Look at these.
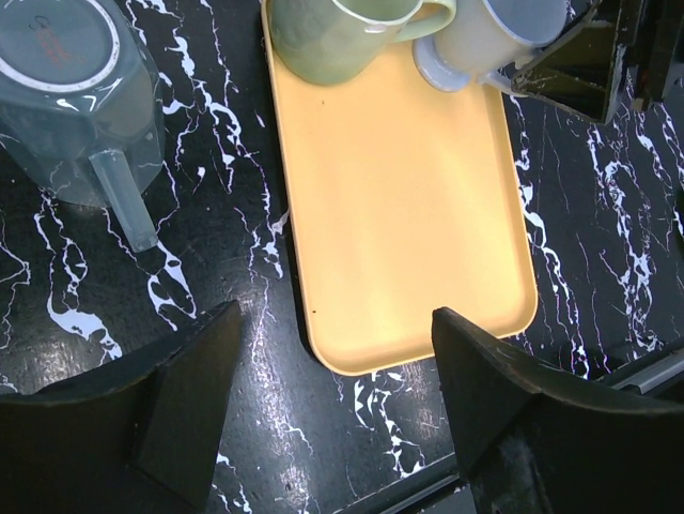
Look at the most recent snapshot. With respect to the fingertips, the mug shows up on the right side of the frame.
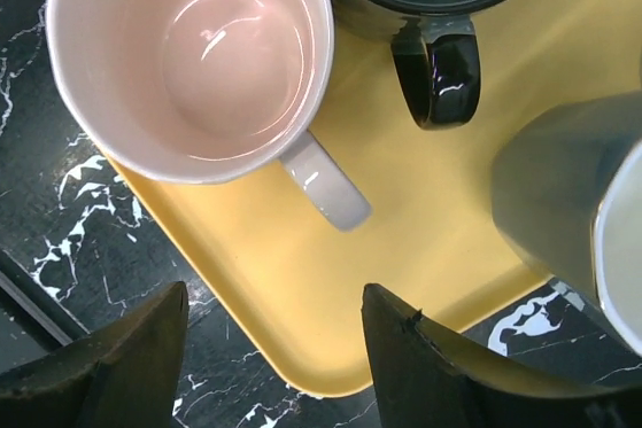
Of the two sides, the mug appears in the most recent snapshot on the left.
